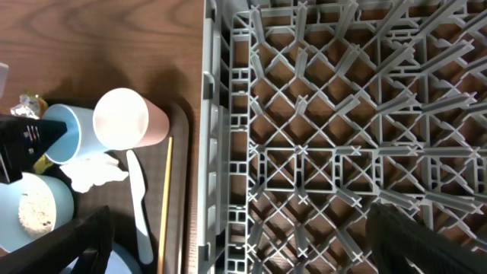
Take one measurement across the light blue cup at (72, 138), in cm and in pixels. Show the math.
Actual size ≈ 7.3 cm
Edges: (62, 104), (78, 158)
Apparent size = √((78 − 62)² + (158 − 104)²) = 56 px
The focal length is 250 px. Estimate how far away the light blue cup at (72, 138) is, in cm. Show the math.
Depth = focal length × actual size ÷ apparent size = 250 × 7.3 ÷ 56 = 32.6 cm
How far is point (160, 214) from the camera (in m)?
0.371
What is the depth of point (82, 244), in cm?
7.3
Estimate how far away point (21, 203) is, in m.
0.401
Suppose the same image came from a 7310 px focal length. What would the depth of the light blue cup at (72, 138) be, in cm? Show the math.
Depth = focal length × actual size ÷ apparent size = 7310 × 7.3 ÷ 56 = 952.9 cm
